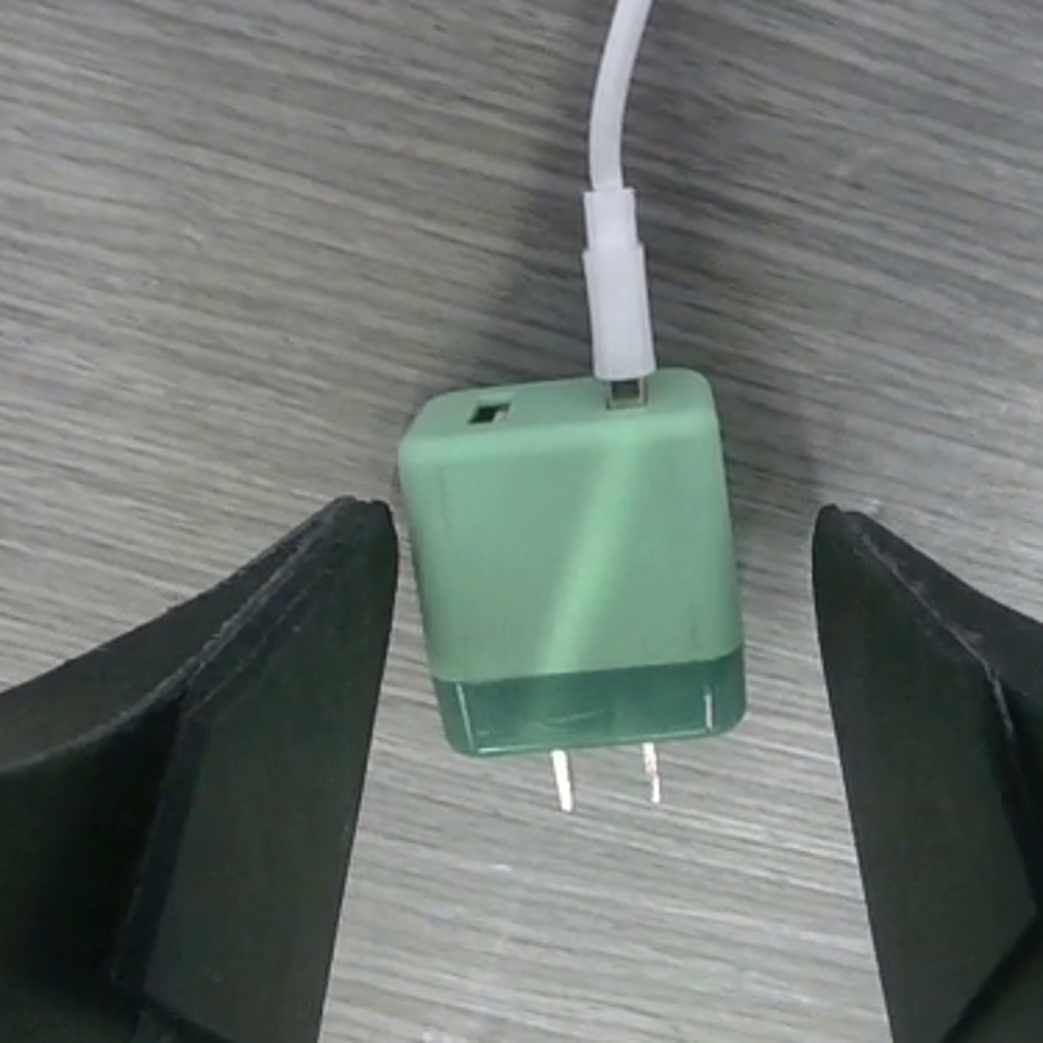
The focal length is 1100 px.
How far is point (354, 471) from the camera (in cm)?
15.9
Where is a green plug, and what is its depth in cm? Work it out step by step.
Location: (571, 529)
Opposite edges: (552, 381), (593, 746)
Apparent span = √((593 − 552)² + (746 − 381)²) = 367 px
True span ≈ 4.6 cm
Depth = focal length × true span / apparent span = 1100 × 4.6 / 367 = 13.8 cm
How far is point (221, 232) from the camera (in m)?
0.149
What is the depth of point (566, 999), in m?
0.188
